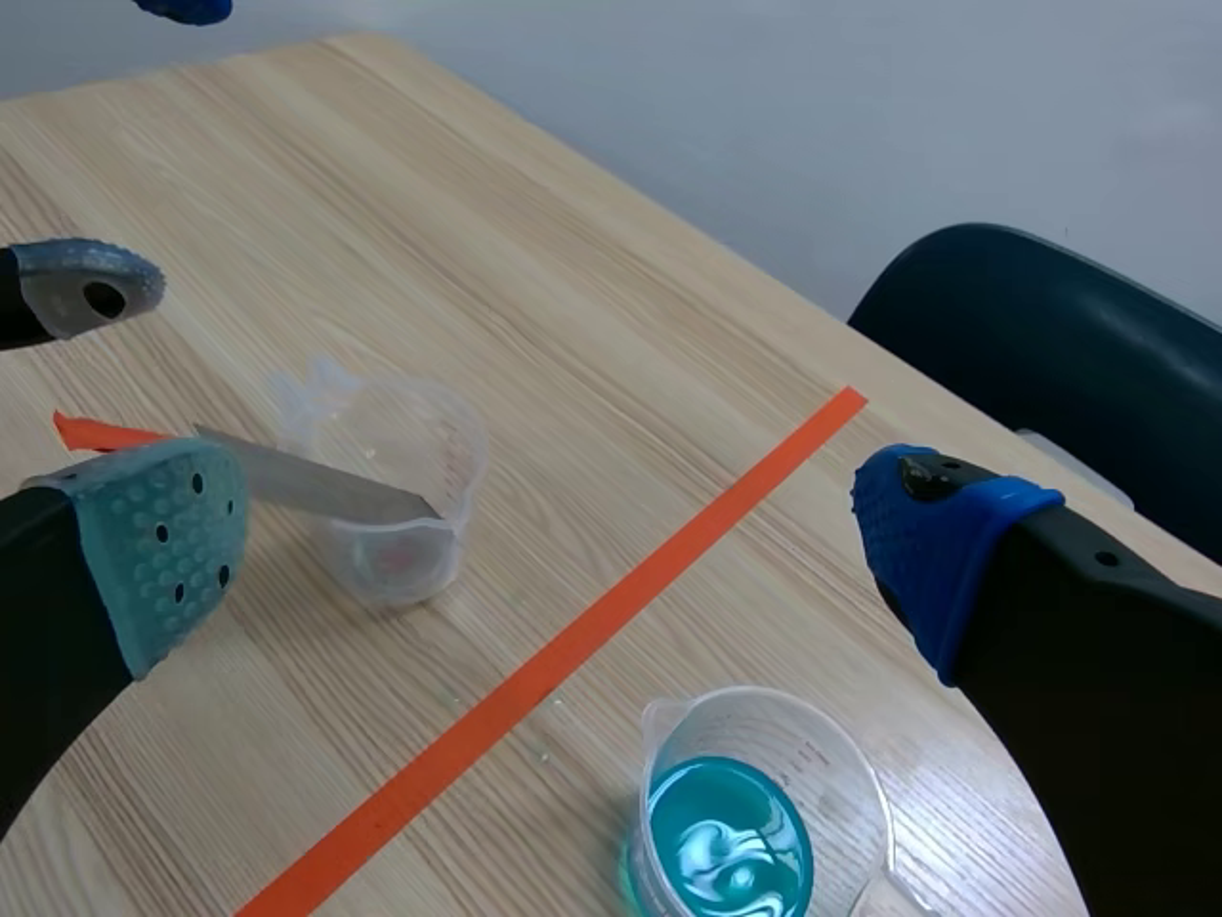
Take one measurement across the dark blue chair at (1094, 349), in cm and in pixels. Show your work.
Physical span ≈ 13.2 cm
Opposite edges: (1040, 433), (1137, 284)
Apparent span = sqrt((1137 - 1040)^2 + (433 - 284)^2) = 178 px
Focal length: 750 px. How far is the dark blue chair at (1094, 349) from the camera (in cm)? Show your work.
Distance = focal length * physical span / apparent span = 750 * 13.2 / 178 = 55.6 cm
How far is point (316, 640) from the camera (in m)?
0.369
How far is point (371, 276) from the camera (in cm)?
55.5
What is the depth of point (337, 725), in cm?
34.4
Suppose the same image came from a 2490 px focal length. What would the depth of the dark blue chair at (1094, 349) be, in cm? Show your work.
Distance = focal length * physical span / apparent span = 2490 * 13.2 / 178 = 184.7 cm
